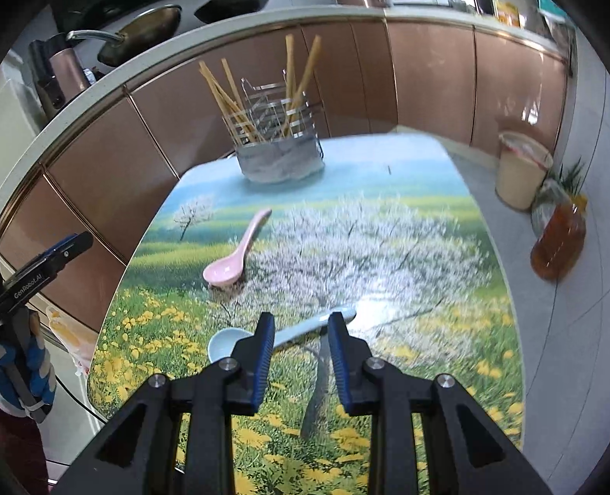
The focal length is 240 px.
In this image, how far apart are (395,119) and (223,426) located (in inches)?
56.02

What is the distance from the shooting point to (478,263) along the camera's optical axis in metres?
0.215

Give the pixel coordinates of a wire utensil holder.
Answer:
[279,148]

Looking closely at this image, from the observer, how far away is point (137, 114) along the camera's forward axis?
0.374 metres

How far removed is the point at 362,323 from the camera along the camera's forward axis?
21.3cm

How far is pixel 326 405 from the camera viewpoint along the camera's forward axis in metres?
0.173

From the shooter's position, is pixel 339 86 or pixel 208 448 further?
pixel 339 86

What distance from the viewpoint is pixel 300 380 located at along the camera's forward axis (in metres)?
0.192

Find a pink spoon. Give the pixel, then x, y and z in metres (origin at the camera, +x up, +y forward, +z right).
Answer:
(236, 254), at (-0.008, 0.291, -0.086)

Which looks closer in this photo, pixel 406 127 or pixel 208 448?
pixel 208 448

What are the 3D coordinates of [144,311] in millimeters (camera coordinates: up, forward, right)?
(-92, 282, -234)

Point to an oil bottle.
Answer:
(560, 242)

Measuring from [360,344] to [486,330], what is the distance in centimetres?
17.6

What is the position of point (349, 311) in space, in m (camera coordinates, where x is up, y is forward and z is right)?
(-0.062, 0.223, 0.044)

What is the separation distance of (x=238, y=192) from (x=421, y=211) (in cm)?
29.8

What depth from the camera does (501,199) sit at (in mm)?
781

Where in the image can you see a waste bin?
(521, 173)

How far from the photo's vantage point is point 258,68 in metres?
0.518

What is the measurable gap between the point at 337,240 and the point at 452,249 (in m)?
0.139

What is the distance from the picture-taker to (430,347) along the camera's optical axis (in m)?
0.181

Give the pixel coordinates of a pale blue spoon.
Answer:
(289,335)

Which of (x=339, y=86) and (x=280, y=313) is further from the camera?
(x=339, y=86)
